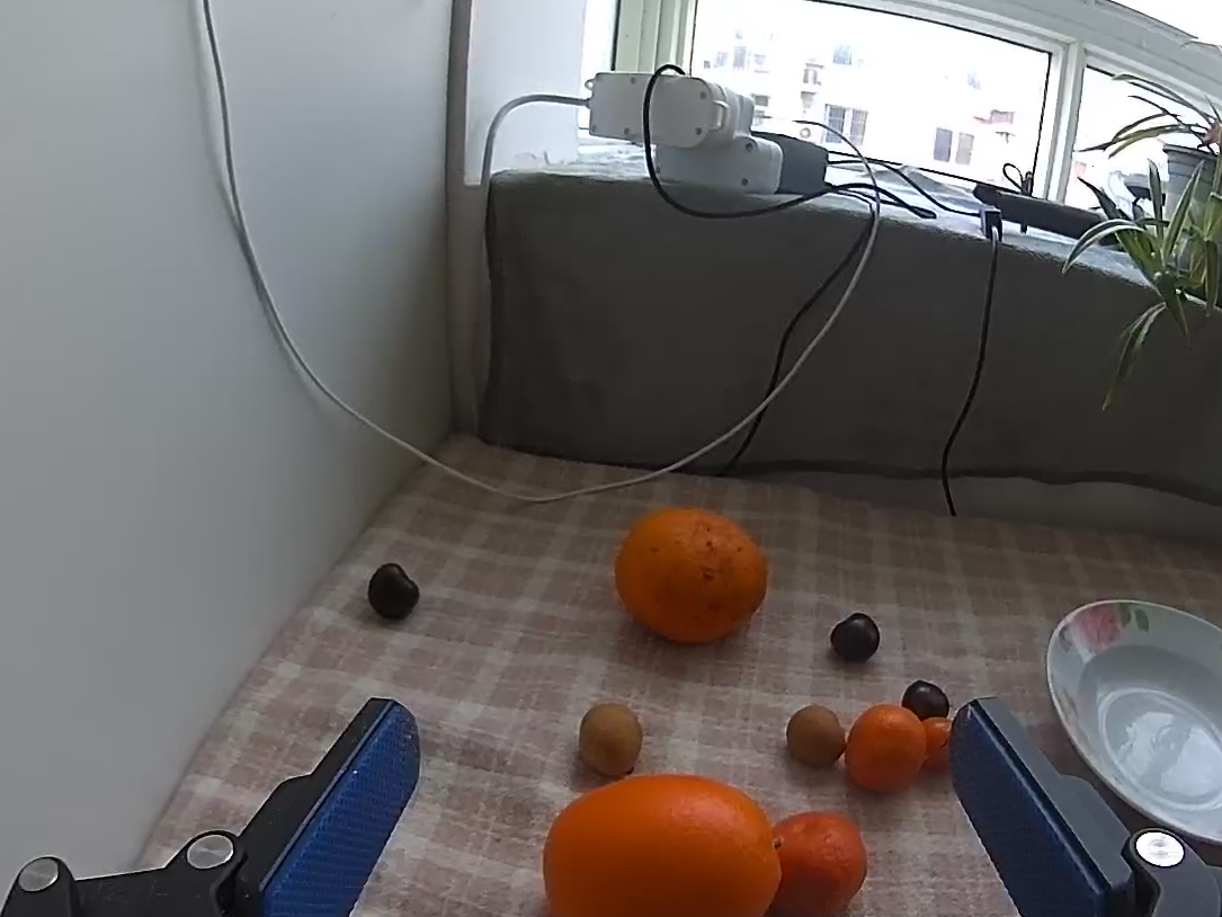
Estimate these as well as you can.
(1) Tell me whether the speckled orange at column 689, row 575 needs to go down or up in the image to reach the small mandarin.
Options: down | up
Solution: down
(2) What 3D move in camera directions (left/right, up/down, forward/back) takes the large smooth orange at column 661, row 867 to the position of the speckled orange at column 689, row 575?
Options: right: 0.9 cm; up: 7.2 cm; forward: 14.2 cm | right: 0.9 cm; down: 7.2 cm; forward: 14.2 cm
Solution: right: 0.9 cm; up: 7.2 cm; forward: 14.2 cm
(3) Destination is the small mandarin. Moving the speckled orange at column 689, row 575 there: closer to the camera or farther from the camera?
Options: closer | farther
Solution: closer
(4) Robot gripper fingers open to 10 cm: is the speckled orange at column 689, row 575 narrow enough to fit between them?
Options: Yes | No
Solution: Yes
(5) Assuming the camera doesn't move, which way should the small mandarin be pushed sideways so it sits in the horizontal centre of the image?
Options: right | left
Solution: left
